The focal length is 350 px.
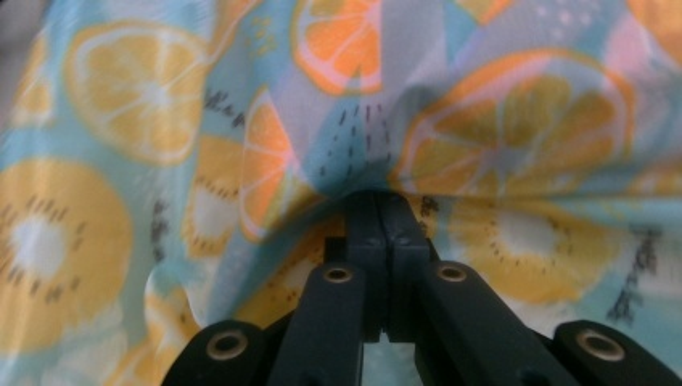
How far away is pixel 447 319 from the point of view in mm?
59

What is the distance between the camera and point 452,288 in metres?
0.066

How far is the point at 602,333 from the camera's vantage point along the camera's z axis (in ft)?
0.187

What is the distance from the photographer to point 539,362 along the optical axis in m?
0.049

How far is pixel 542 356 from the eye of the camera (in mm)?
50

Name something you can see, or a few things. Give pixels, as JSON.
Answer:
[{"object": "cloth", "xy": [484, 131]}]

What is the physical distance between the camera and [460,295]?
0.064 m
